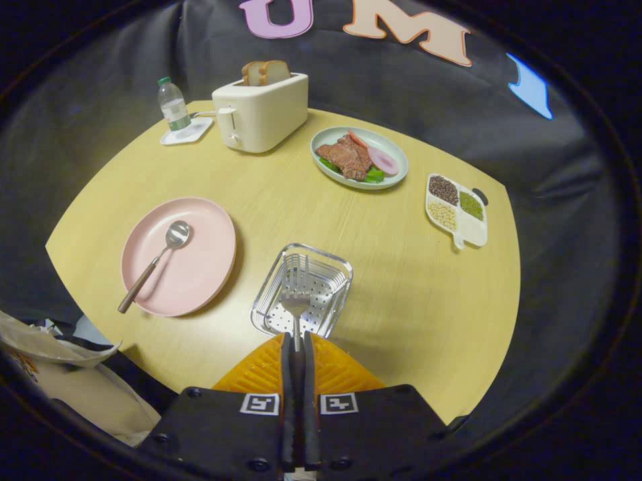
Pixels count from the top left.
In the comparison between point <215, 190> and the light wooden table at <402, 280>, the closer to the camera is the light wooden table at <402, 280>.
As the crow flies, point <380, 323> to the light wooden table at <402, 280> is 8 centimetres.
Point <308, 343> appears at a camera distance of 12 centimetres.
